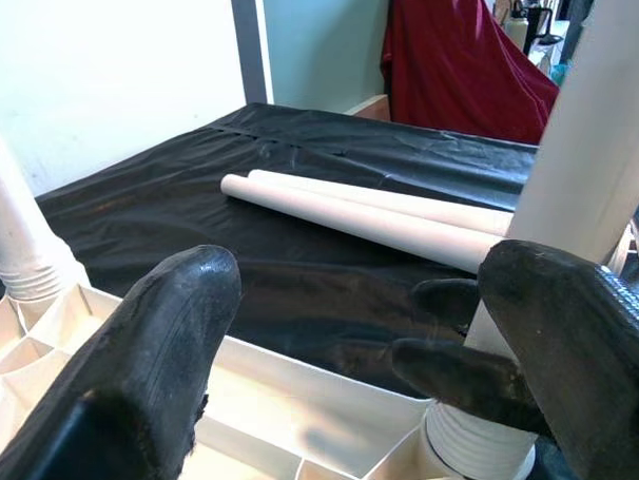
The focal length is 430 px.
How much distance lies between the surface at [289, 280] and the surface at [446, 466], point to point?
a. 19.9cm
b. 12.9cm
Answer:
a
i need the depth for the surface at [41, 277]
a. 29.3cm
b. 19.8cm
c. 13.4cm
d. 43.2cm
Answer:
a
Work out which of the surface at [149, 290] and the surface at [100, 294] is closer to the camera.
a. the surface at [149, 290]
b. the surface at [100, 294]
Answer:
a
How far into the scene is the surface at [454, 145], counting from the camera?
a. 488.3cm
b. 249.3cm
c. 127.3cm
d. 65.0cm
Answer:
d
